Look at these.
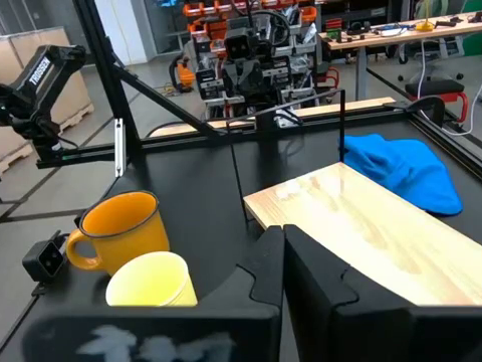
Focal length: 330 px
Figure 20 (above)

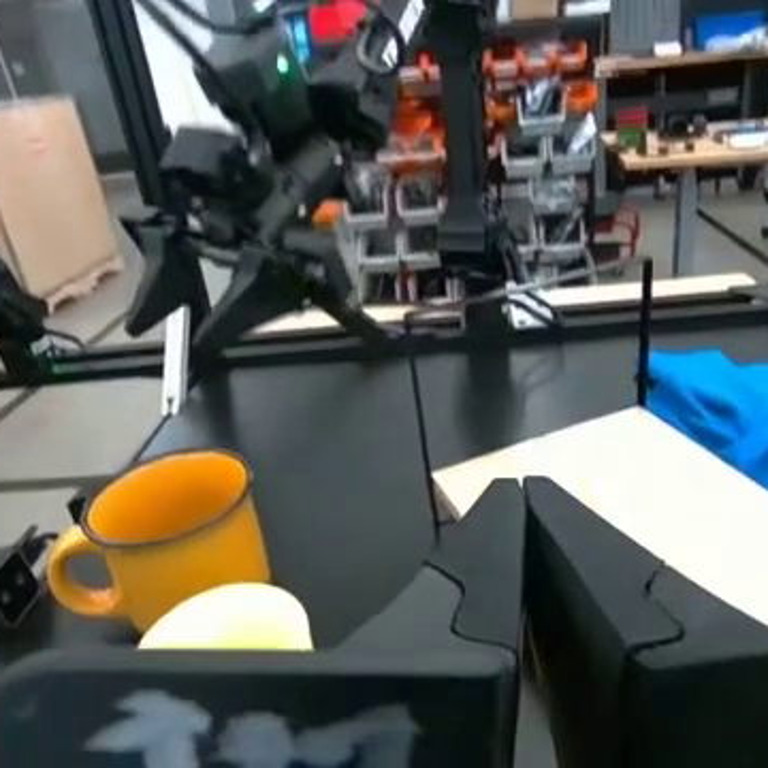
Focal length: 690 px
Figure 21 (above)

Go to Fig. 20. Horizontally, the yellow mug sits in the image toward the left.
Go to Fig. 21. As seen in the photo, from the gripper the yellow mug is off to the left.
